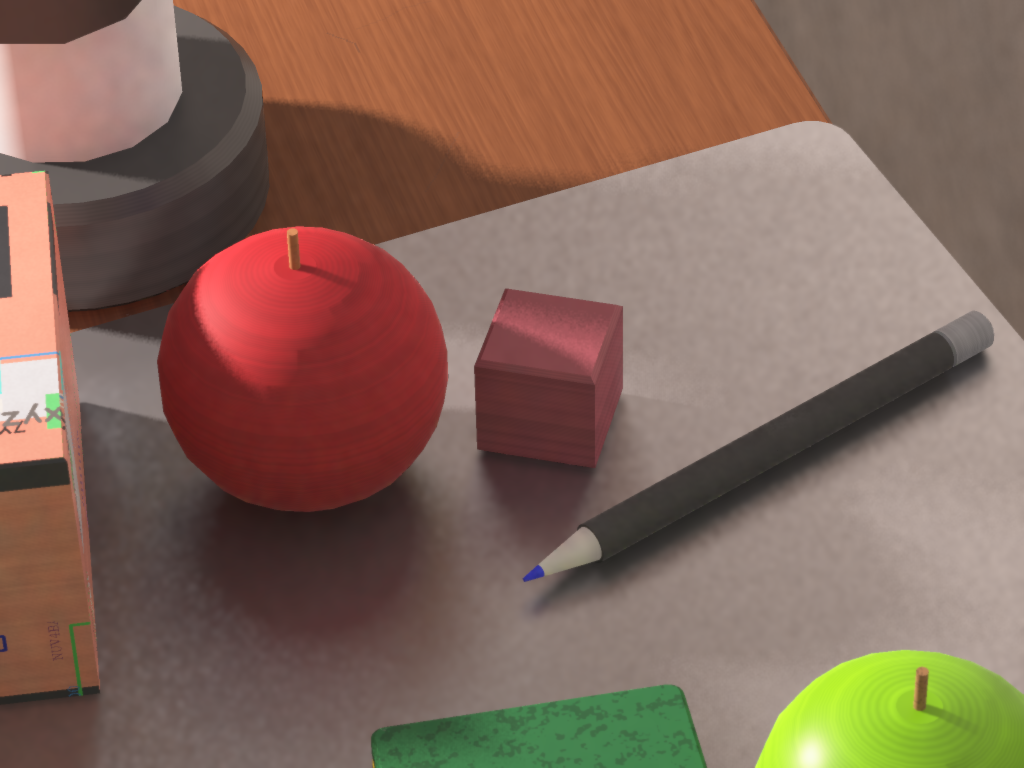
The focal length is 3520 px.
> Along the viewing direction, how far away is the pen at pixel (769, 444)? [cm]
83.8 cm
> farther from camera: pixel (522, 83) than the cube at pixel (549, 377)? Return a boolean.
true
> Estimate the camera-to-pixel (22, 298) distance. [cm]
78.5 cm
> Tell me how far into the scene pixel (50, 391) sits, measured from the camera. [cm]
76.1 cm
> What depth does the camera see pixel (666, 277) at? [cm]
89.9 cm
